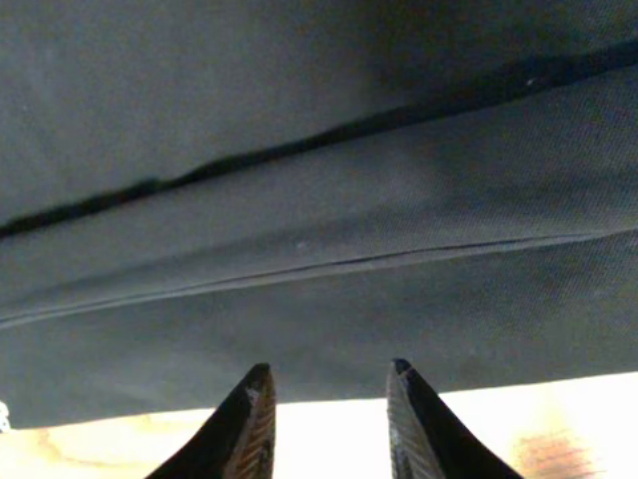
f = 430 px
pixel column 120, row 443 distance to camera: 26.3 cm.
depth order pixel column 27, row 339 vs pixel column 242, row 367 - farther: Pixel column 27, row 339.
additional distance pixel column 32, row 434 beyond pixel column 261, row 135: 12.9 cm.
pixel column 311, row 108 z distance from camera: 15.1 cm.
